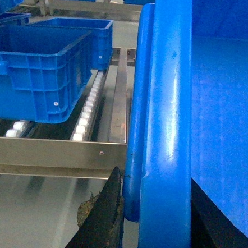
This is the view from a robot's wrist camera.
Which is nearer to us in this shot, the blue box near (x=18, y=69) or point (x=220, y=212)? Format: JSON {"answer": "point (x=220, y=212)"}
How far is point (x=88, y=75) from me, looking through this camera (mm)? Format: JSON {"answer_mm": 844}
In this picture, how far from the camera is point (x=100, y=57) (mm)? Format: JSON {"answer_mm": 926}
Checking: how far is point (x=44, y=95) from my camera right now (mm)? Format: JSON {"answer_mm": 523}
Point (x=56, y=165) is how far from the camera (mm)? Format: JSON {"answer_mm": 514}
Identify the one closer to the camera: point (x=31, y=165) or point (x=122, y=215). Format: JSON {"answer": "point (x=122, y=215)"}
How much distance lies between point (x=56, y=165) and the blue box near (x=18, y=69), point to point (mm)? Format: JSON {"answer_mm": 222}
